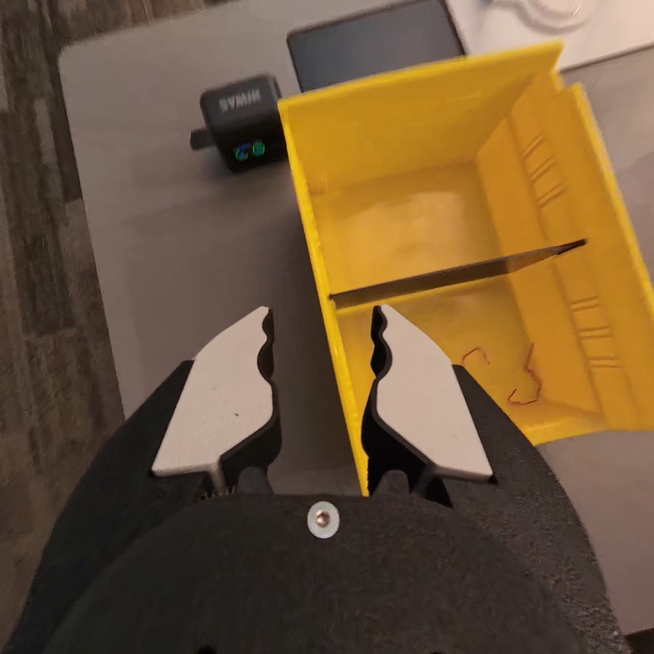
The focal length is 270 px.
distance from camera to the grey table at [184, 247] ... 0.301 meters
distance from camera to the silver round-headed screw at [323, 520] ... 0.052 meters
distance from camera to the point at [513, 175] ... 0.256 meters
